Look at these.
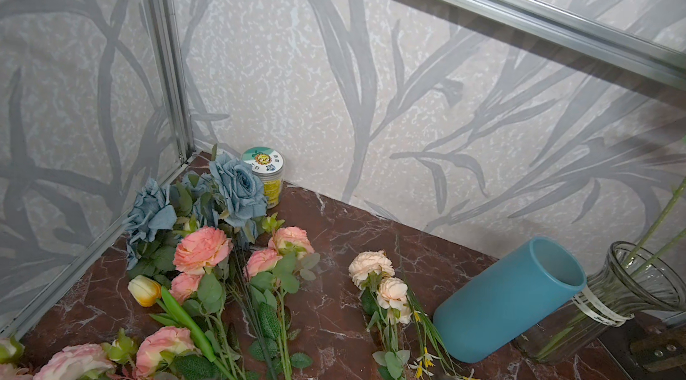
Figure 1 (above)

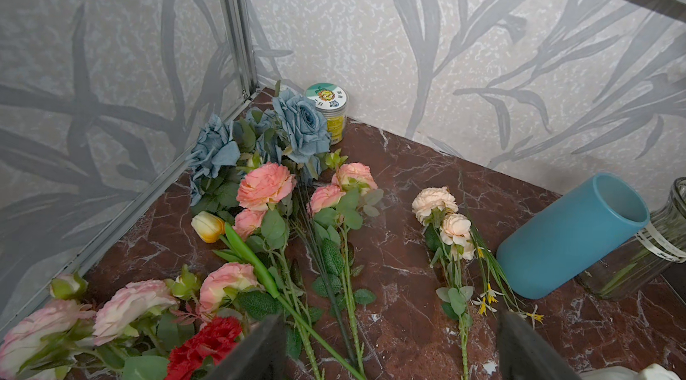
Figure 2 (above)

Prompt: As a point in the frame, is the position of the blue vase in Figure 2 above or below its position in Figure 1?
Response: above

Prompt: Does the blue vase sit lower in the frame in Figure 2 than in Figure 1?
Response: no

